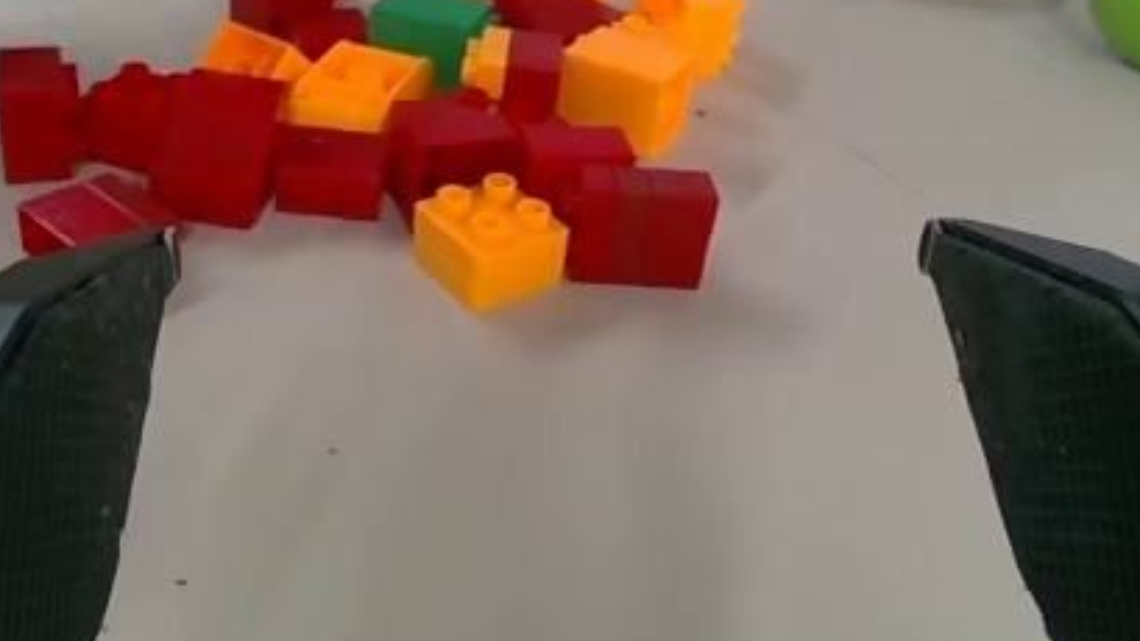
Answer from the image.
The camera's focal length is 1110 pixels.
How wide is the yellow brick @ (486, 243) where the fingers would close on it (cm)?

My estimate is 3.9 cm.

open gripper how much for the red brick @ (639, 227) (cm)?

Probably around 4.1 cm.

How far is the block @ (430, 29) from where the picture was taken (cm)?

The camera is 39.4 cm from the block @ (430, 29).

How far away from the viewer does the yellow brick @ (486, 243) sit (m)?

Depth: 0.297 m.

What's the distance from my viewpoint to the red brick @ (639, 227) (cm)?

Depth: 31.2 cm.

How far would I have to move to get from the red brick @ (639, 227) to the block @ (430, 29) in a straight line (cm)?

Straight line: 12.4 cm.

